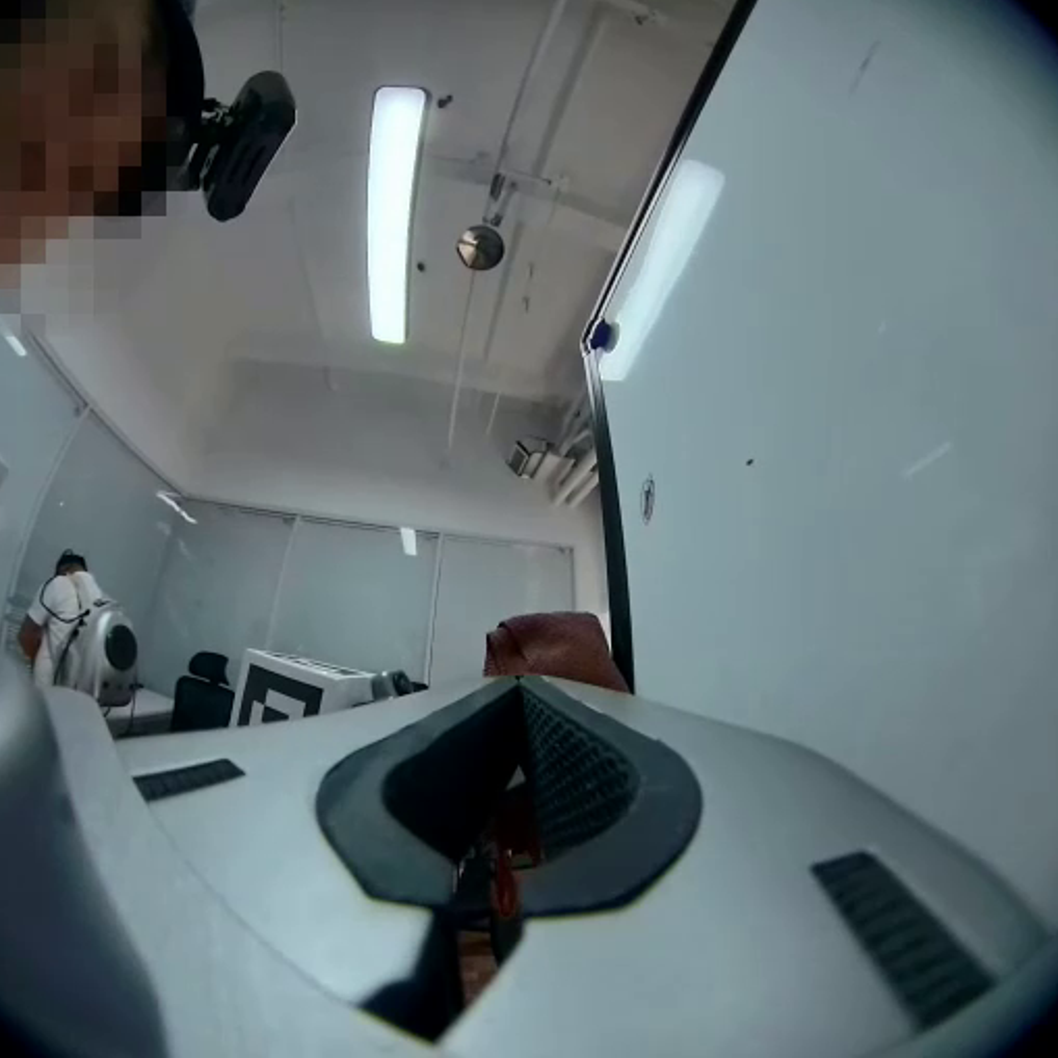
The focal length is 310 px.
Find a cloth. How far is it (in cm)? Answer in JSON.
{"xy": [560, 645], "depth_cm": 17.2}
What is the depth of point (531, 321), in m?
2.24
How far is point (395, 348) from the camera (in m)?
2.48
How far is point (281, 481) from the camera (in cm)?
236.5
